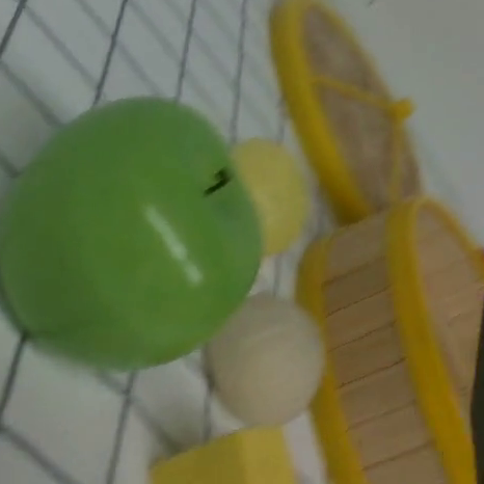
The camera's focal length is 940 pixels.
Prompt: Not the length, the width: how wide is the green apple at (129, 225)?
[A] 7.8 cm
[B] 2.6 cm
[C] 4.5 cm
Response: A

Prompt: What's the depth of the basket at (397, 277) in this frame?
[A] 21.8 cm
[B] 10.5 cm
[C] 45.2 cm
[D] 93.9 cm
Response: C

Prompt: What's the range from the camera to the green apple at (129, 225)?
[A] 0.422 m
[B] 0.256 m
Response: B

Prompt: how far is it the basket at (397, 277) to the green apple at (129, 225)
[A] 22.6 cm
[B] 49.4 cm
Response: A

